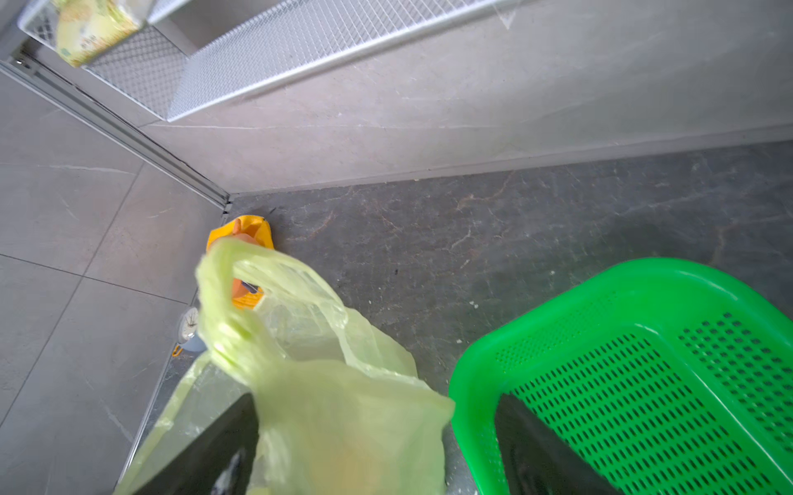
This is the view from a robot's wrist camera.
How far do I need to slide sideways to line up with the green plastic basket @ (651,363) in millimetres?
The lateral shift required before the jaws line up with the green plastic basket @ (651,363) is 281 mm right.
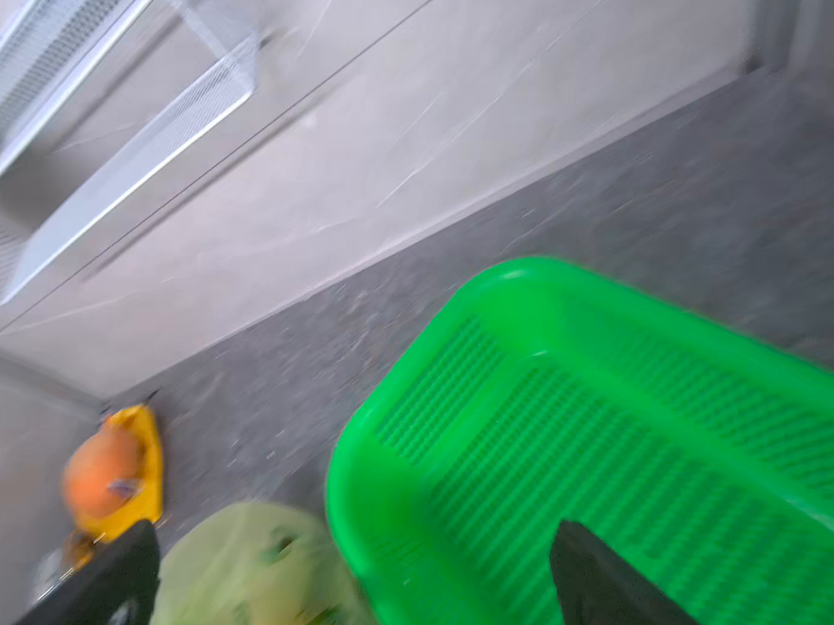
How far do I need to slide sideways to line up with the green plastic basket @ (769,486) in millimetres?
The lateral shift required before the jaws line up with the green plastic basket @ (769,486) is 258 mm right.
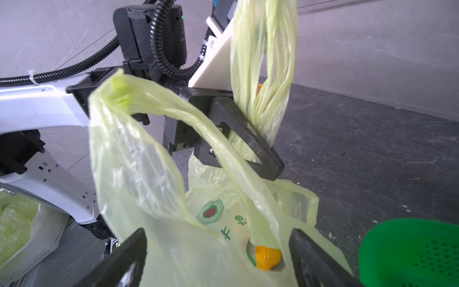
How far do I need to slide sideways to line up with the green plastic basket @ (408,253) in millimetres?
The lateral shift required before the jaws line up with the green plastic basket @ (408,253) is 240 mm right.
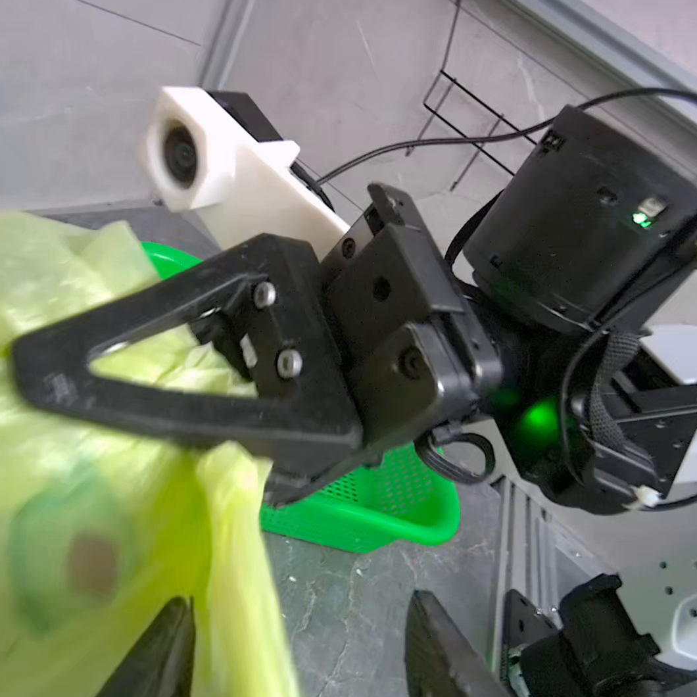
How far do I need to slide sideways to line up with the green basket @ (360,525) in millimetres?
The lateral shift required before the jaws line up with the green basket @ (360,525) is 53 mm right.
